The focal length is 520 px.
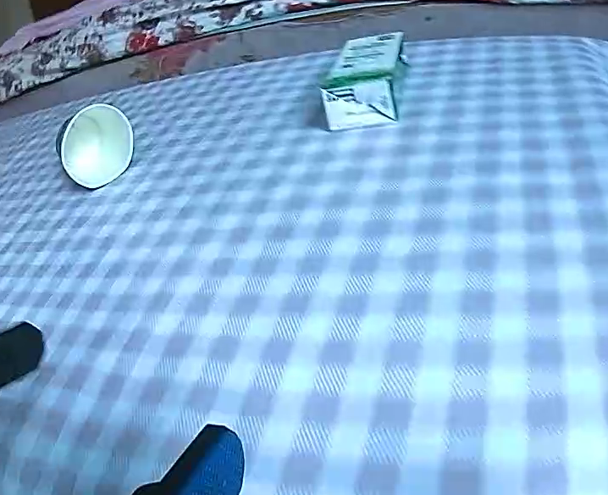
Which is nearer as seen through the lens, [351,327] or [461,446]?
[461,446]

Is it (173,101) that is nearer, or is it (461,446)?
(461,446)

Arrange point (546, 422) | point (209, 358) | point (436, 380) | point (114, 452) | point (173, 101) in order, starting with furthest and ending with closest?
point (173, 101)
point (209, 358)
point (114, 452)
point (436, 380)
point (546, 422)

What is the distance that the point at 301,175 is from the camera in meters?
0.356

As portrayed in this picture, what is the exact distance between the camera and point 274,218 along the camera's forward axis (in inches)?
12.70

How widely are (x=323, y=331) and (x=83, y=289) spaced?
0.609 ft

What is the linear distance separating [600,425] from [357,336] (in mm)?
110

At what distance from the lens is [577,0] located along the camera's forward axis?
0.494m

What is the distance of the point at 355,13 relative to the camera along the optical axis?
1.980 feet

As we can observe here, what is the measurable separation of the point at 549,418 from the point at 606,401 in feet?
0.075

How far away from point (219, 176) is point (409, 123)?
5.83 inches

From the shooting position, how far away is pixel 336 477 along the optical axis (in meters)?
0.174

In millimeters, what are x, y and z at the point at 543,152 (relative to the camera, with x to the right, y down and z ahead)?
(148, -62, 300)

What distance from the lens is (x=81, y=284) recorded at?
33.5 cm

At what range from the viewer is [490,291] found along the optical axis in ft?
0.726

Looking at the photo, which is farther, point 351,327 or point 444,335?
point 351,327

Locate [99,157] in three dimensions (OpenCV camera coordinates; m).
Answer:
(-0.192, -0.082, 0.449)

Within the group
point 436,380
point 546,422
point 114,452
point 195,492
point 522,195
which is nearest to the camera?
point 195,492

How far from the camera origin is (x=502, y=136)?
33.0cm

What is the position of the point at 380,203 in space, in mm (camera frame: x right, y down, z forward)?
(44, -25, 301)

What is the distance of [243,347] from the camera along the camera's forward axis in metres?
0.241

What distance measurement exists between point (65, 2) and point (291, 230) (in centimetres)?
268.3

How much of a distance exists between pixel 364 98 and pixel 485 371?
0.245m
